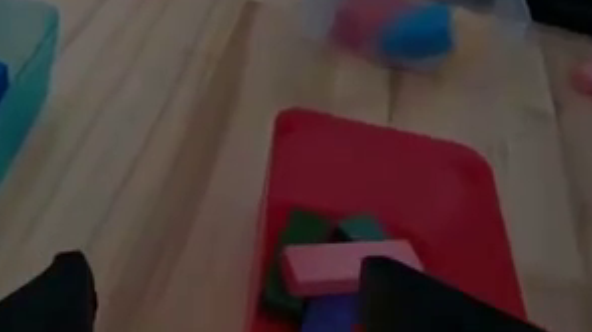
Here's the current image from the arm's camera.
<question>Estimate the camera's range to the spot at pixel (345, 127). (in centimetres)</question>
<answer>39.6 cm</answer>
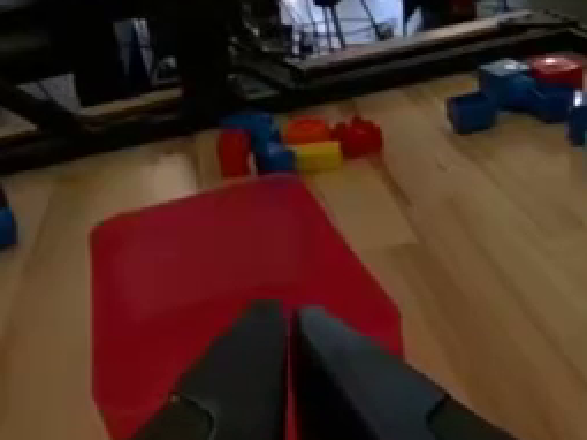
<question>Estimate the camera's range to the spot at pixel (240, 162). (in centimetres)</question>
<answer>63.6 cm</answer>
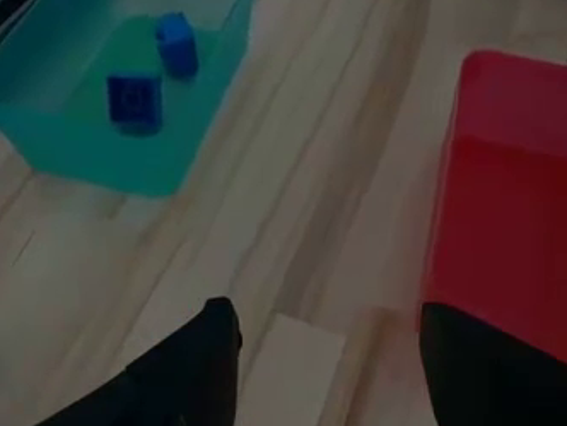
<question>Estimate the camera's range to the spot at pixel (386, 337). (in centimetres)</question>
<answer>30.9 cm</answer>
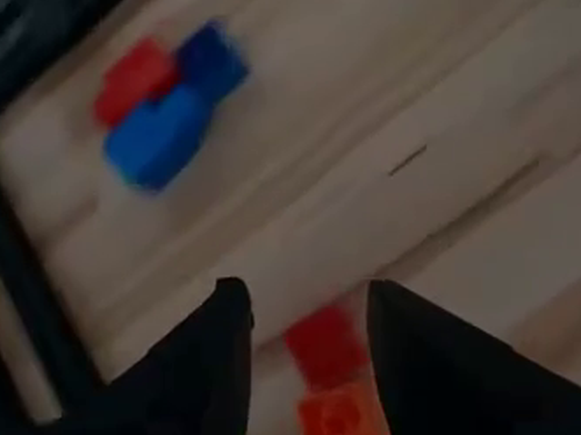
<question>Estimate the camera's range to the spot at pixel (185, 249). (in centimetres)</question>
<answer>32.0 cm</answer>
